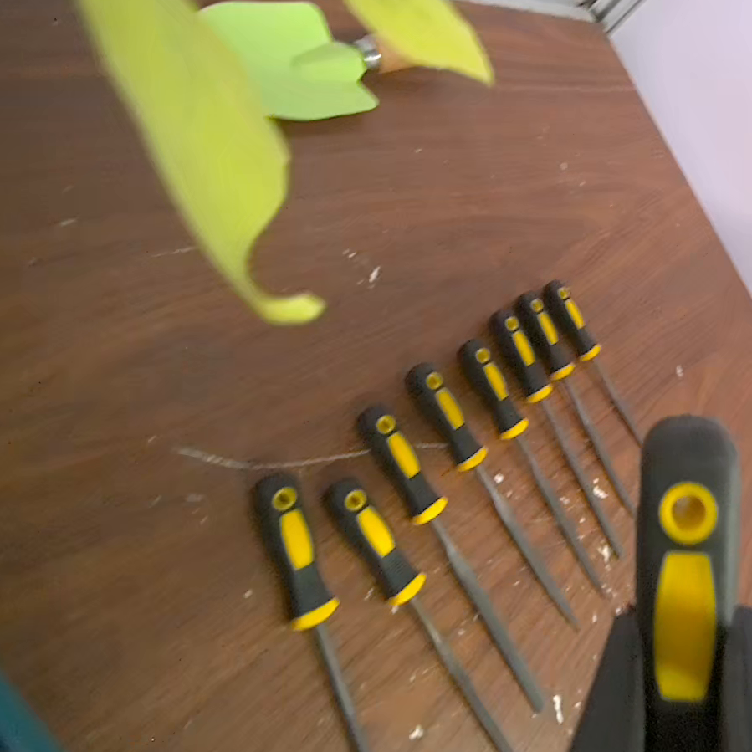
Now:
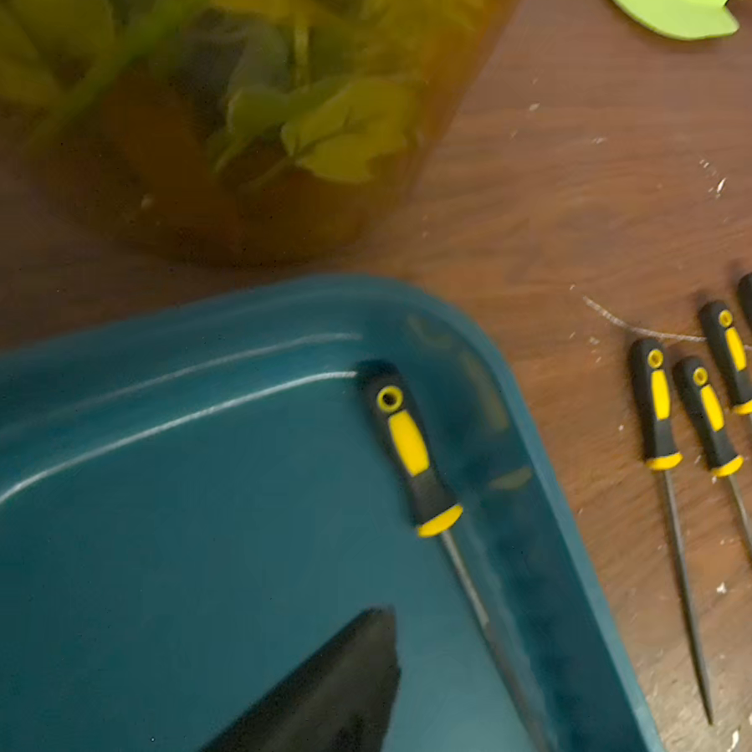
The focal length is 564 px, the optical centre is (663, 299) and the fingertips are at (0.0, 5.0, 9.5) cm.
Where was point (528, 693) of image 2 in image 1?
out of view
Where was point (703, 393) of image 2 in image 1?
[362, 518]
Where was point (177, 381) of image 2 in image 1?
out of view
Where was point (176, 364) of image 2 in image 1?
out of view
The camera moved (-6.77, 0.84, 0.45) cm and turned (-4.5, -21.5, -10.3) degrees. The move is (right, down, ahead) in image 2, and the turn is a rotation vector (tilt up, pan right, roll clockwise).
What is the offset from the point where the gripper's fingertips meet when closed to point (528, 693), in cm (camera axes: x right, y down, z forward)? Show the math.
Match in image 1: out of view, so can't triangulate
Depth: about 22.2 cm
Right of the camera: about -5.4 cm
Down from the camera: about 14.5 cm
From the fingertips = (right, down, depth) - fingertips = (-5.4, 14.5, 22.2) - (0.0, 5.0, 9.5) = (-5.4, 9.5, 12.7) cm
Between the fingers? no
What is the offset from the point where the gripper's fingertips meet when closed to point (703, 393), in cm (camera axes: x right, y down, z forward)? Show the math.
Match in image 1: (362, 518)
Lens distortion: small
Corrected for the turn = (362, 518) rotated by (4.5, 21.5, 10.3) degrees = (576, 414)
Parallax in x = 576 - 703 = -127 px
Pixels from centre = 576 - 663 = -87 px
Depth = (focal length * move right - pixels from centre * move ahead) / parallax = (564 * (-6.77) - (-87) * 0.45) / (-127) = (-3818.28 - (-39.15)) / (-127) = -3779.13 / (-127) = 29.8 cm
Right of the camera: about 2.1 cm
Down from the camera: about 4.6 cm
From the fingertips = (right, down, depth) - fingertips = (2.1, 4.6, 29.8) - (0.0, 5.0, 9.5) = (2.1, -0.4, 20.3) cm
Between the fingers? no
